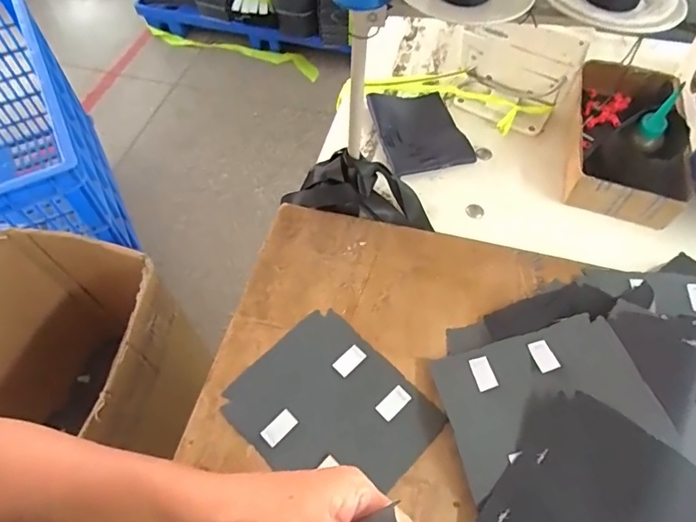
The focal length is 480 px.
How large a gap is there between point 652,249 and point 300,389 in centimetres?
50.2

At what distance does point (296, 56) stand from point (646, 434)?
7.249 feet

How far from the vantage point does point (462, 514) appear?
467mm

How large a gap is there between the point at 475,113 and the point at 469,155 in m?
0.11

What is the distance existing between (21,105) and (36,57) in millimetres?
239

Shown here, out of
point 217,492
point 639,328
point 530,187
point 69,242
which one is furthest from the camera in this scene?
point 69,242

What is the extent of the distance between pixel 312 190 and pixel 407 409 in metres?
0.32

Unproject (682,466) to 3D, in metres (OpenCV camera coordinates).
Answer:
(0.310, 0.190, 0.440)

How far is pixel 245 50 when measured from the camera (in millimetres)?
2457

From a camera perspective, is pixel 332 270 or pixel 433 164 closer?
pixel 332 270

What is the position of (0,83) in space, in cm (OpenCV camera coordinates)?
(-144.5, -74.0, 197.6)

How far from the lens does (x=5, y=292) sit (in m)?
0.99

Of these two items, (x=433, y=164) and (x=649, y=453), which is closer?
(x=649, y=453)

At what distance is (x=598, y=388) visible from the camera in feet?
1.57

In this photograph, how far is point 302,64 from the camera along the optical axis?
2208 millimetres

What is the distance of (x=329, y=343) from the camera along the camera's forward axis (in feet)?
1.81

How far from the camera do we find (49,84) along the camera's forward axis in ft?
6.40

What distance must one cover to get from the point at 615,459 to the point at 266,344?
14.77 inches

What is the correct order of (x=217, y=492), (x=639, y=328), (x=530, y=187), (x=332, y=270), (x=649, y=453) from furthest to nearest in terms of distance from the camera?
(x=530, y=187)
(x=332, y=270)
(x=639, y=328)
(x=649, y=453)
(x=217, y=492)

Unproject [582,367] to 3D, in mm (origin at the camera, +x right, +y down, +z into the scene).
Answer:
(244, 111, 494)

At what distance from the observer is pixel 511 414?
0.49 m

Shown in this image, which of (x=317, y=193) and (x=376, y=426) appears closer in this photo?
(x=376, y=426)

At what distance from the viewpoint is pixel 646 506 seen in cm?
43.2
